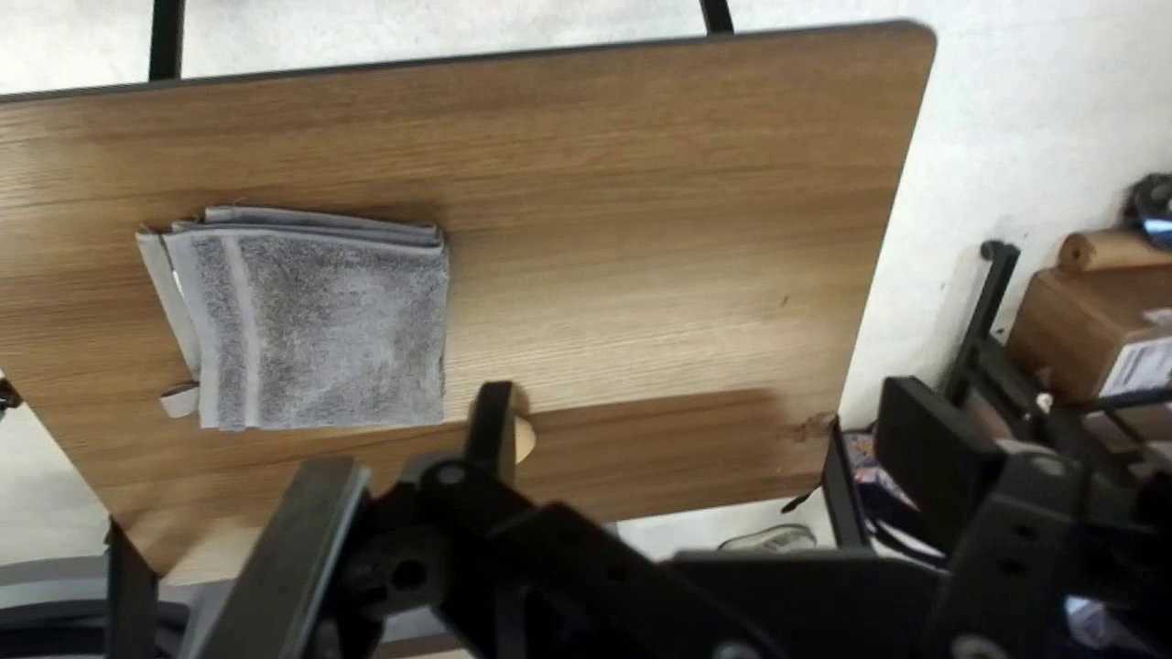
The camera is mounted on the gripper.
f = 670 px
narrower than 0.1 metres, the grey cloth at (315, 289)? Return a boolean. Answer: False
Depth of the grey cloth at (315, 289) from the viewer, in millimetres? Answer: 420
